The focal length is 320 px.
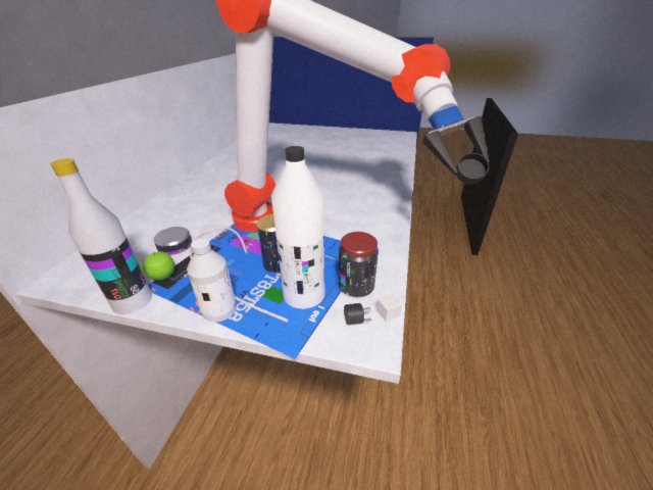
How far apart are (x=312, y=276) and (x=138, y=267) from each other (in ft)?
1.124

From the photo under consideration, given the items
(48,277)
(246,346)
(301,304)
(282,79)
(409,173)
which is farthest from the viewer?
(282,79)

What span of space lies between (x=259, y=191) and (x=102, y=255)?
1.252ft

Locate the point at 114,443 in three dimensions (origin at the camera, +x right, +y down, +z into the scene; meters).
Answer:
(-0.839, 0.787, 1.286)

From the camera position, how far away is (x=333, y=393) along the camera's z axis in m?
1.446

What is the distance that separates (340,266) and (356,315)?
0.349 feet

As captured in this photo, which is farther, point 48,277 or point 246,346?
point 48,277

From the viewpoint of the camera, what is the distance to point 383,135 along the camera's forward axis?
1554 mm

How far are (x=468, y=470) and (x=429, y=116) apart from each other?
1267 millimetres

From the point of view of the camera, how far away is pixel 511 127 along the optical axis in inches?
72.45

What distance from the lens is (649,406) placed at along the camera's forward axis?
138.5 centimetres

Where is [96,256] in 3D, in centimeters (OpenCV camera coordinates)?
(-39.7, 2.0, 56.0)

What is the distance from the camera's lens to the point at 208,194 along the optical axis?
1.066 m

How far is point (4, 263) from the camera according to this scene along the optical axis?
26.32 inches

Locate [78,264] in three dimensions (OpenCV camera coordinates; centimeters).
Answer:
(-59.2, 4.7, 77.3)

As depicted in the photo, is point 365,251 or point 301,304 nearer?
point 365,251

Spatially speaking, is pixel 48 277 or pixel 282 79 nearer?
pixel 48 277

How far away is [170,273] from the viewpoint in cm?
71.8

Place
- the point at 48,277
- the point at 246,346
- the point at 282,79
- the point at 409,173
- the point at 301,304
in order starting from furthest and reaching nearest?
the point at 282,79 → the point at 409,173 → the point at 48,277 → the point at 301,304 → the point at 246,346

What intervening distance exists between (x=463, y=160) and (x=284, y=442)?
1.234 meters

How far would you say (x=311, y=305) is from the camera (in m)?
0.653

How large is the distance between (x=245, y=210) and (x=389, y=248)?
38.4 cm

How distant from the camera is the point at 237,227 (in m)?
0.885
